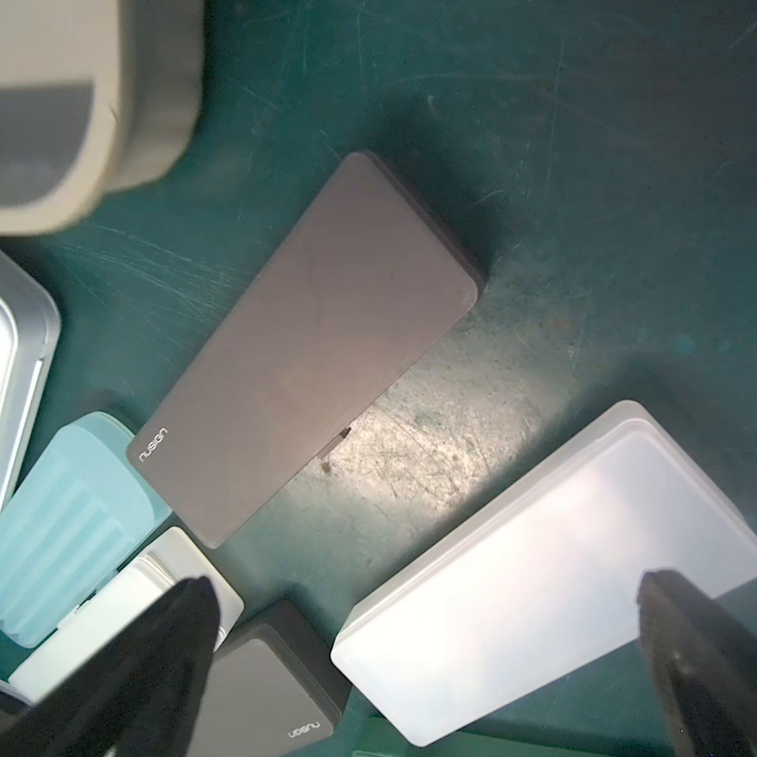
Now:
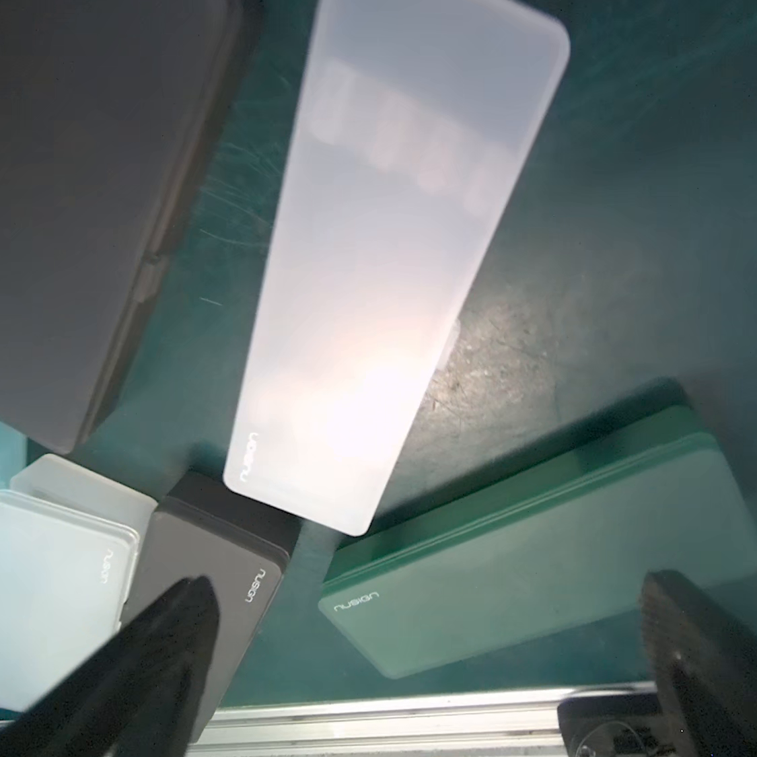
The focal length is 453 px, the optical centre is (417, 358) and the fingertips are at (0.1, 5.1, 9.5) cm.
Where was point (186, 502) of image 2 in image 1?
[277, 633]
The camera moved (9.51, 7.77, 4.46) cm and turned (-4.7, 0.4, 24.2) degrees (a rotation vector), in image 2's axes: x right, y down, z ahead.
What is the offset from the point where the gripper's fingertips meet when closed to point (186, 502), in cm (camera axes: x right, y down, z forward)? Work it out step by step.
Same point in image 1: (277, 633)
Lens distortion: small
Without the rotation = (277, 633) rotated by (4.7, -0.4, -24.2) degrees = (392, 617)
Shift in x = 392 - 186 = 206 px
Pixels from centre = 392 - 417 = -25 px
Depth = (focal length * move right - pixels from centre * move ahead) / shift = (453 * 9.51 - (-25) * 4.46) / 206 = (4308.03 - (-111.5)) / 206 = 4419.53 / 206 = 21.5 cm
Right of the camera: about -11.0 cm
Down from the camera: about 6.4 cm
From the fingertips = (right, down, depth) - fingertips = (-11.0, 6.4, 21.5) - (0.1, 5.1, 9.5) = (-11.1, 1.3, 12.0) cm
If I closed now, would that point be between the fingertips? no
